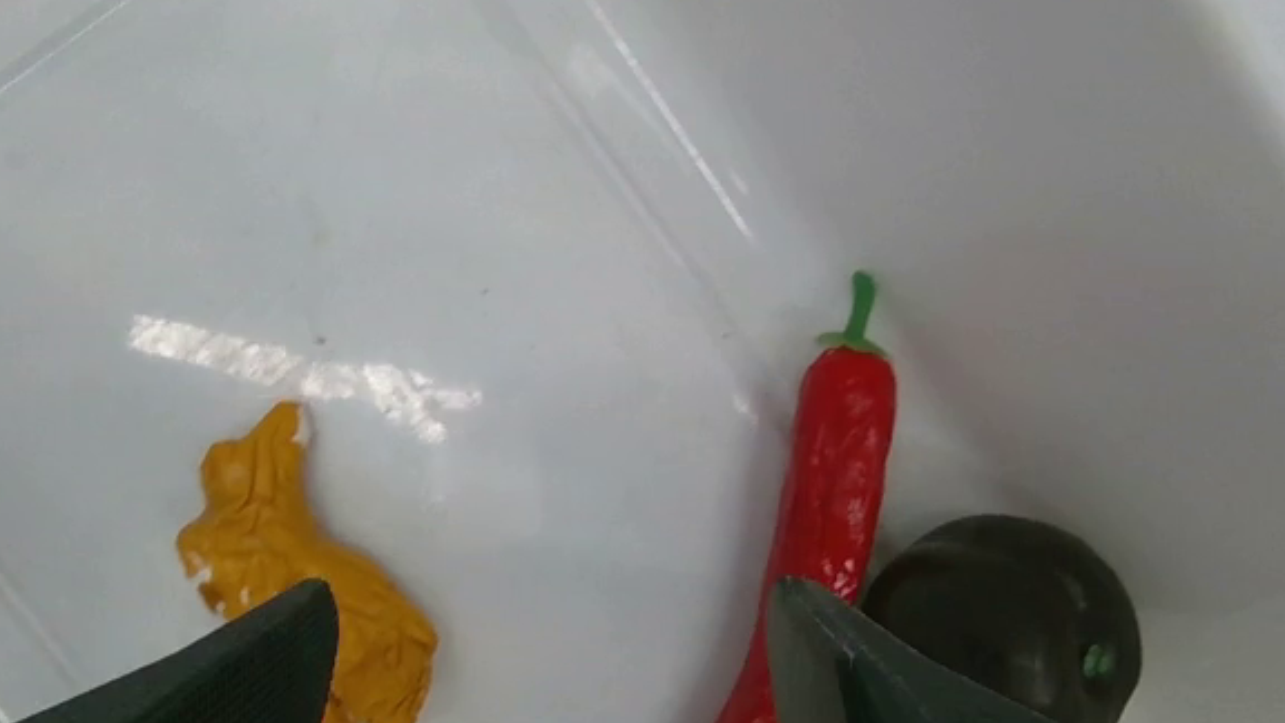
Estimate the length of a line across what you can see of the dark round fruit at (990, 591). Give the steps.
Physical size ≈ 6.0 cm
Opposite edges: (905, 549), (1139, 665)
Size in the image = √((1139 - 905)² + (665 - 549)²) = 261 px
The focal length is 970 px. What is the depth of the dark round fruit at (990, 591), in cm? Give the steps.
Distance = focal length × physical size / size in the image = 970 × 6.0 / 261 = 22.3 cm
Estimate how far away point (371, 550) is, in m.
0.261
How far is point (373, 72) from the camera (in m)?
0.254
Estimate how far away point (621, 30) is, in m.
0.259
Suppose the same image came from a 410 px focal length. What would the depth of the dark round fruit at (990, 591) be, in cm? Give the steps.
Distance = focal length × physical size / size in the image = 410 × 6.0 / 261 = 9.4 cm
